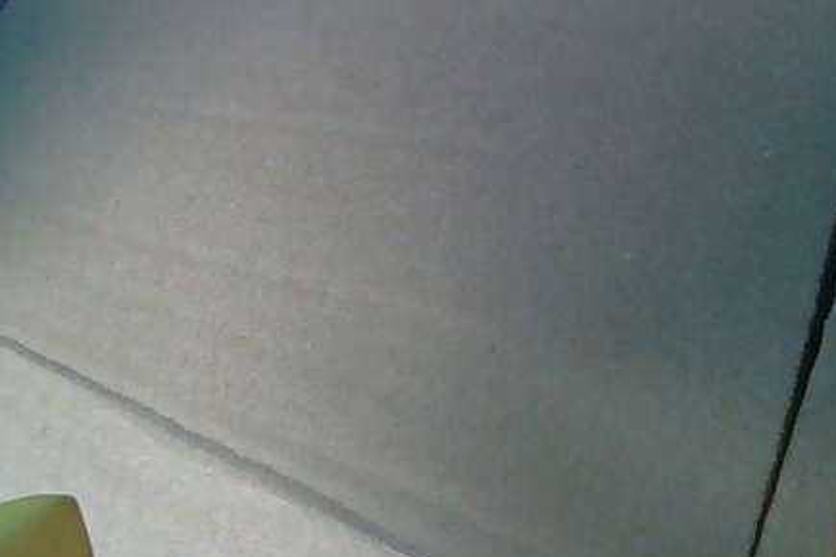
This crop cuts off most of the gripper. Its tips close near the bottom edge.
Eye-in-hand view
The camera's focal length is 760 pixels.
- Distance the end effector must still advance to come level with the brown corrugated-cardboard paper box at pixel (400, 212)? Reply in plain English.
- The brown corrugated-cardboard paper box at pixel (400, 212) is 7.7 centimeters ahead.
- The brown corrugated-cardboard paper box at pixel (400, 212) is to the right of the end effector, true?
- no
